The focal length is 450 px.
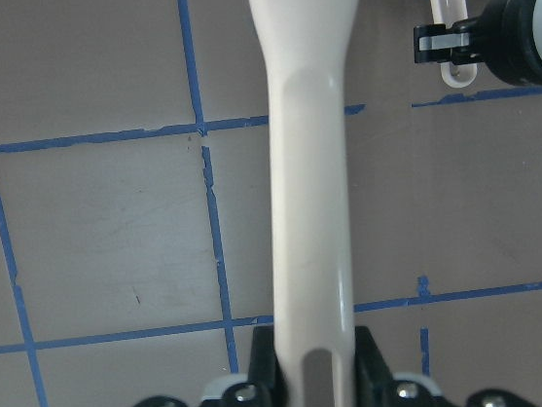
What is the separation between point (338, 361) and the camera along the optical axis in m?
0.13

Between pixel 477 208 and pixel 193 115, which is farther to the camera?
pixel 477 208

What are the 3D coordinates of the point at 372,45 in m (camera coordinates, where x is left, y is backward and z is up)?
(-0.111, -0.489, 0.173)

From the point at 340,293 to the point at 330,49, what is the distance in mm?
75

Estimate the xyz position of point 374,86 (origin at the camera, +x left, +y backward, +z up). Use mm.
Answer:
(-115, -498, 130)

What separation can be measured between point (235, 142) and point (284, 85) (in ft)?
1.22

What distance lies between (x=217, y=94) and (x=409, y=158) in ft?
0.75

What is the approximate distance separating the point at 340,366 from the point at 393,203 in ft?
1.36

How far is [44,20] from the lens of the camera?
1.552 feet

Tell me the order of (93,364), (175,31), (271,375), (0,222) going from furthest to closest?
(93,364) > (0,222) > (175,31) > (271,375)

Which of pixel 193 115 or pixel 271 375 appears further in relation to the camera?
pixel 193 115

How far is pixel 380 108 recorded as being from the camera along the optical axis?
503mm

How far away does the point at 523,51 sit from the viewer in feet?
0.86

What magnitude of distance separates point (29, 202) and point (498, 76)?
0.48m

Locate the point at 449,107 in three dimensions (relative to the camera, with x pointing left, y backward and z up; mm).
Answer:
(-201, -505, 108)

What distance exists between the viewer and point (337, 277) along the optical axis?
5.34 inches

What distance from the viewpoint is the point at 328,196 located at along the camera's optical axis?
5.37 inches

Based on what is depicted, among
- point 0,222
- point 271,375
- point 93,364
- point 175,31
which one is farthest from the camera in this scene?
point 93,364

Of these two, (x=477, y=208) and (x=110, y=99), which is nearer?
(x=110, y=99)

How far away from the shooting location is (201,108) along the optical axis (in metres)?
0.50

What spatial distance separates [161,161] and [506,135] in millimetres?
395

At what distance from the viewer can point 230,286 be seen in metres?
0.54

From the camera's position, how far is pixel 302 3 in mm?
138
